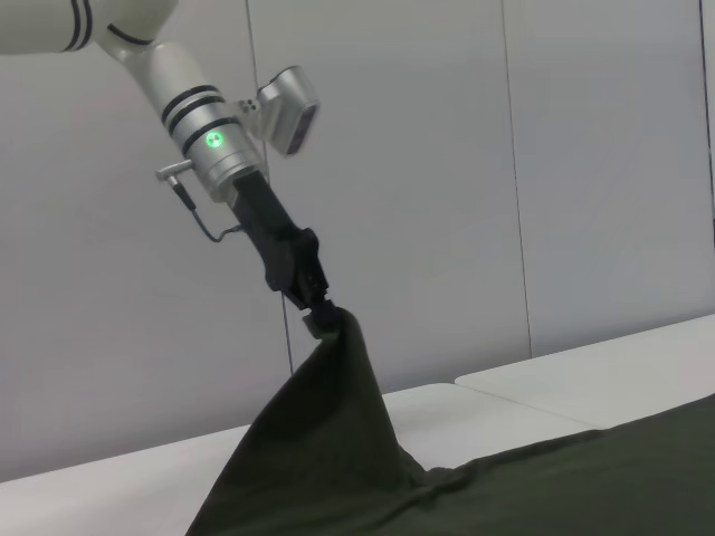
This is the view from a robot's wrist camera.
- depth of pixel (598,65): 1090 mm
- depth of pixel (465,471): 581 mm
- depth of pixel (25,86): 776 mm
